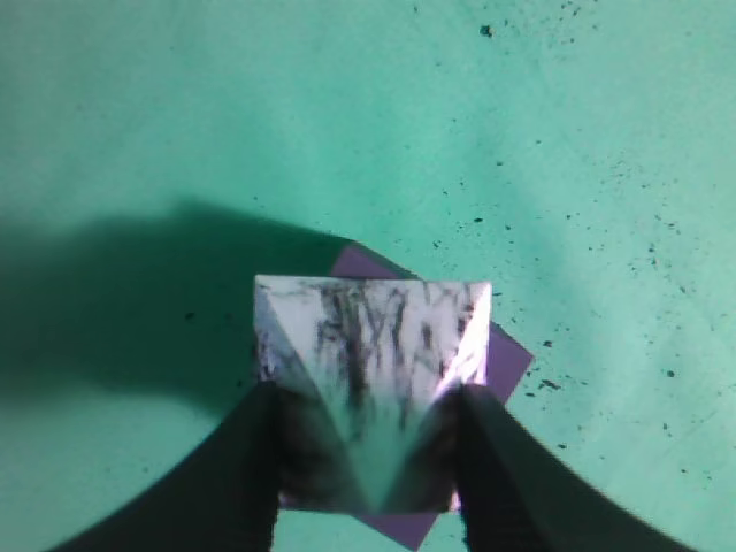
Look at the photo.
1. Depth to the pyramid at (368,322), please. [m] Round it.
approximately 0.11 m
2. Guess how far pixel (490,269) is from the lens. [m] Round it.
approximately 0.21 m
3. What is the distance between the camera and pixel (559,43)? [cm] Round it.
approximately 21 cm
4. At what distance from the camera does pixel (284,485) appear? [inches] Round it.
approximately 4 in
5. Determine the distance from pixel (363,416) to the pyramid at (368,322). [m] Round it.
approximately 0.02 m
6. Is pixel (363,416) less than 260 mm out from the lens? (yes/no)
yes
